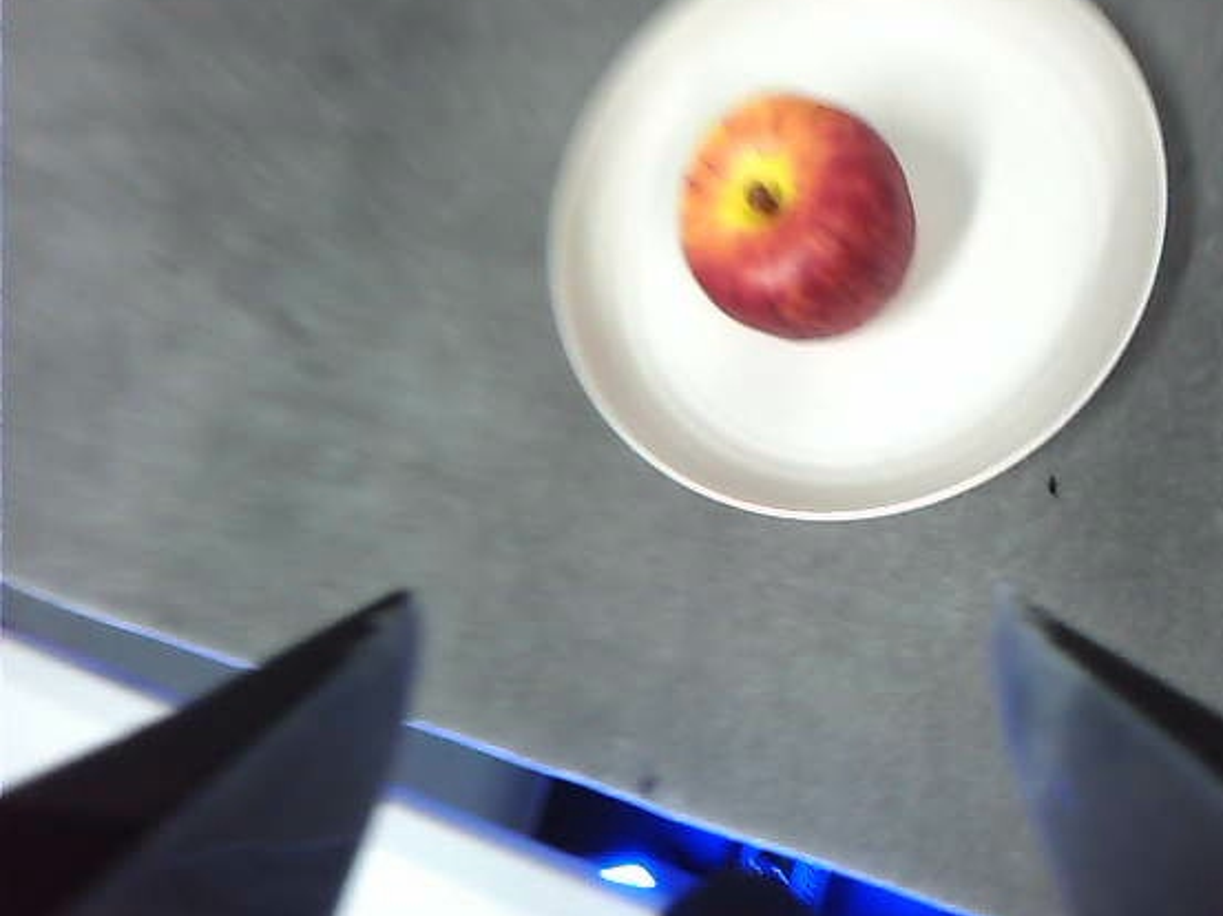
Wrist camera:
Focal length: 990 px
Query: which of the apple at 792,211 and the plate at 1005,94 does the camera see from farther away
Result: It would be the plate.
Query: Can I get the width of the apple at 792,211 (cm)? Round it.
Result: 7 cm or so.
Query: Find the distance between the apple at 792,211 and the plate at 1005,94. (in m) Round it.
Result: Looks like 0.11 m.
